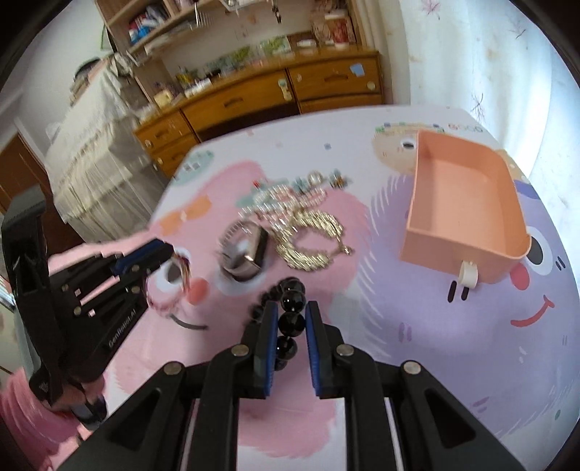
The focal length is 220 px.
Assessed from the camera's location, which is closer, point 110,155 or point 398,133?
point 398,133

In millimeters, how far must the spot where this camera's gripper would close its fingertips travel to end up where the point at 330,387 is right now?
70

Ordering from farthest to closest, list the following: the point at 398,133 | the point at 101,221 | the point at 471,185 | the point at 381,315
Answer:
the point at 101,221
the point at 398,133
the point at 471,185
the point at 381,315

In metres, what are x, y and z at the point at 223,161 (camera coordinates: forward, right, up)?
(0.392, -0.131, 0.169)

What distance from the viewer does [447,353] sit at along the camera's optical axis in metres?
0.137

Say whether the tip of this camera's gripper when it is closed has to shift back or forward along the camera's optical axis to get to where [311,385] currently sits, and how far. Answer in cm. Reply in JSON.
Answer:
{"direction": "forward", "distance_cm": 3.1}

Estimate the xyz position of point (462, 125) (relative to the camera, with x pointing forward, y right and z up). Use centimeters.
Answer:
(27.7, 32.8, 23.6)

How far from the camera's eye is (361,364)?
0.065 m

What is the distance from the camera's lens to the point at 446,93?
0.325 m

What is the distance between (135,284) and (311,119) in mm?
418

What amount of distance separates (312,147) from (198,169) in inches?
9.42

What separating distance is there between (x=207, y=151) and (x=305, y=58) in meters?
0.536

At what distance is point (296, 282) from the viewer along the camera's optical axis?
136 millimetres

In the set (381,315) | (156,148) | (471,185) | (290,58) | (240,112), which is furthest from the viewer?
(156,148)

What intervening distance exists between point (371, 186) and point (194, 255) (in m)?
0.246

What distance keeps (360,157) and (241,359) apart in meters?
0.301

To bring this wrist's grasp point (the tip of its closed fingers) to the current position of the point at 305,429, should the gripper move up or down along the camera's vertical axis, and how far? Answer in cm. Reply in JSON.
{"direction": "down", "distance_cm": 11.4}

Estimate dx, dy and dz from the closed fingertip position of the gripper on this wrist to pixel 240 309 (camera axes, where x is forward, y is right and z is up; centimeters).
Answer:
(8.8, -5.3, -2.5)

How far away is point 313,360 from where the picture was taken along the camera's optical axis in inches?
2.90

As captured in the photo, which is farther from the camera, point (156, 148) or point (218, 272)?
point (156, 148)

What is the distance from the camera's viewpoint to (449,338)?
14.2cm

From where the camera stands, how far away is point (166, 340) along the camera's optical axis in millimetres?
220

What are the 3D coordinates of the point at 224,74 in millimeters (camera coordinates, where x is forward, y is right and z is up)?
(817, -332, 875)

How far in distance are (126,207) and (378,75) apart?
1605mm

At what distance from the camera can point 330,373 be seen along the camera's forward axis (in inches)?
2.56

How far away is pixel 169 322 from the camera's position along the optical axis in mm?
232

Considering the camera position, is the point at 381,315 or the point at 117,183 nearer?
the point at 381,315
